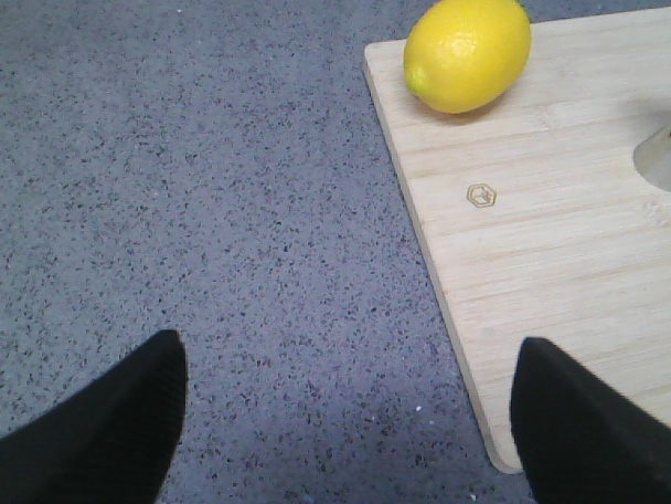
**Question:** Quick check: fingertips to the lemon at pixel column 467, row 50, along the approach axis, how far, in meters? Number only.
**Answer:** 0.21

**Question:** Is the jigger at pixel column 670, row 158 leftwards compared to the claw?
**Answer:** no

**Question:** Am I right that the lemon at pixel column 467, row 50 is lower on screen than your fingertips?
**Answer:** no

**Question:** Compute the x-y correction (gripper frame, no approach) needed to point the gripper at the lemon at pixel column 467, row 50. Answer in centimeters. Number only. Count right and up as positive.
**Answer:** 7, 5

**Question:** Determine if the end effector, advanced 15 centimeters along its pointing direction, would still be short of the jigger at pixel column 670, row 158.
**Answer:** yes

